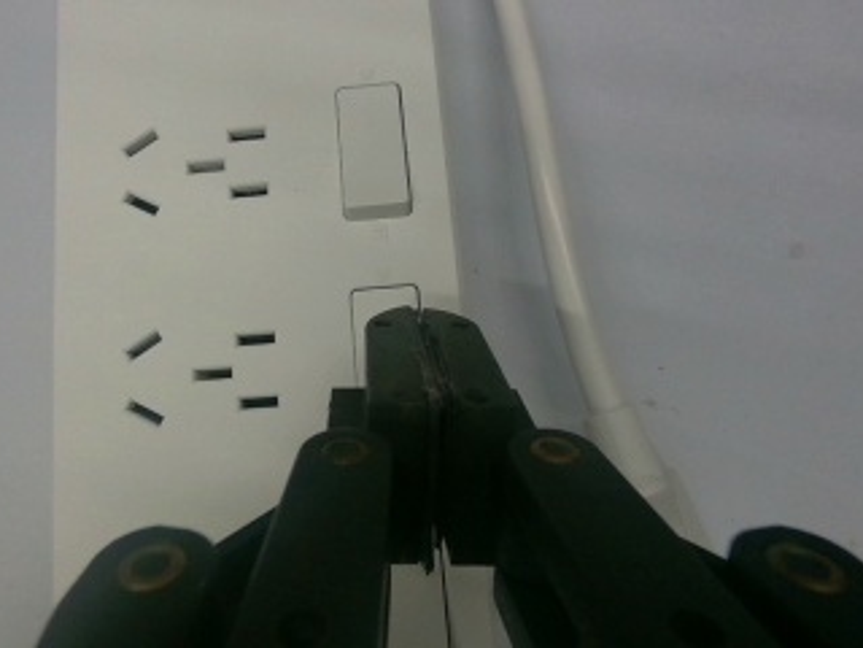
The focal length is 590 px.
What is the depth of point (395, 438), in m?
0.075
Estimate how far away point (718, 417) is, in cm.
13.2
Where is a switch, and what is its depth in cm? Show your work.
Location: (368, 103)
Edges: (340, 155), (405, 148)
Size in the image = √((405 − 340)² + (155 − 148)²) = 65 px
Real size ≈ 1.3 cm
Distance from the camera = focal length × real size / size in the image = 590 × 1.3 / 65 = 11.8 cm
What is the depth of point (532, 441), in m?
0.071
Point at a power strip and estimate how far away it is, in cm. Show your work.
Location: (254, 193)
Edges: (57, 297), (457, 297)
Size in the image = 457 − 57 = 400 px
Real size ≈ 8.3 cm
Distance from the camera = focal length × real size / size in the image = 590 × 8.3 / 400 = 12.2 cm
